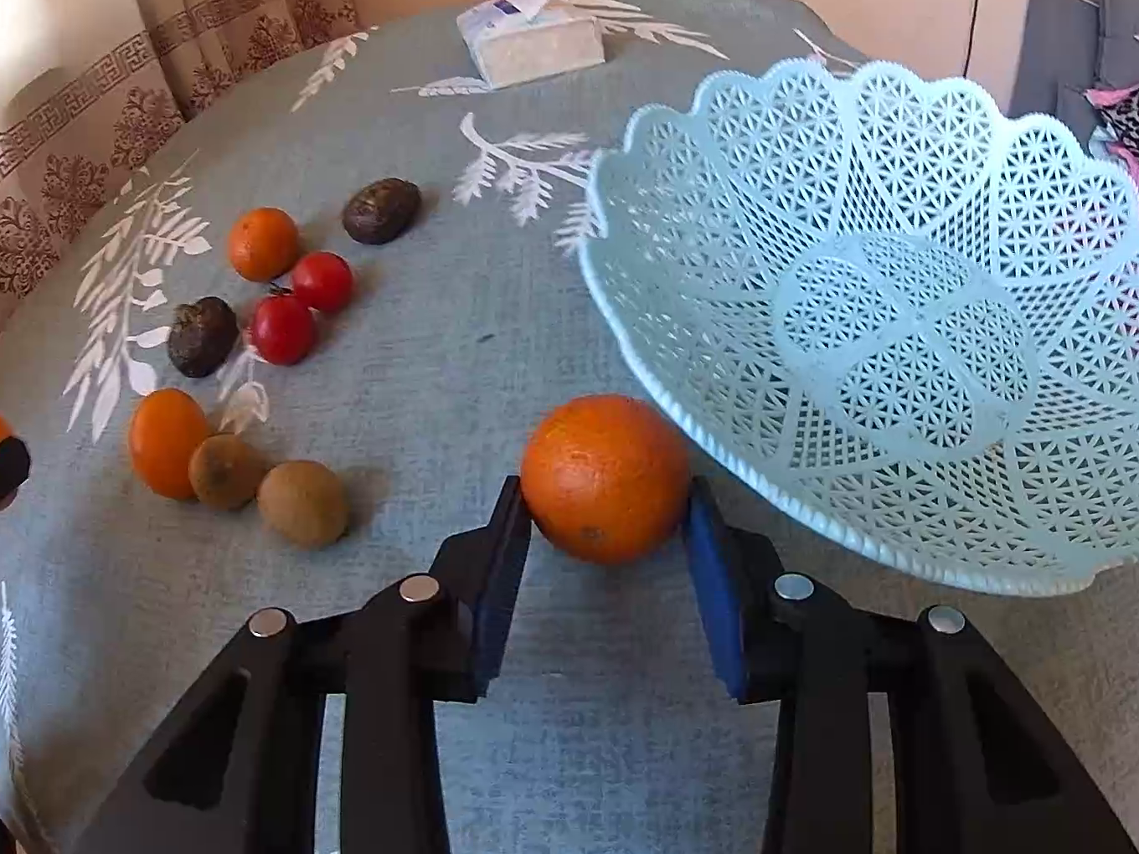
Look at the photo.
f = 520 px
Operator: Would a gripper entering from the right border of the photo reach the light blue lattice basket at 925,322 sooner than one entering from the left border?
Robot: yes
Operator: In pixel coordinates, is x of the small orange at 605,473 minus x of the kiwi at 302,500 positive or negative?
Robot: positive
Operator: Splitting the picture with one vertical line so the small orange at 605,473 and the kiwi land on different sides, which side gets the kiwi: right or left?
Robot: left
Operator: For someone facing the lens head-on, which arm, right or left, could reach the light blue lattice basket at 925,322 without crossing their body?
Robot: left
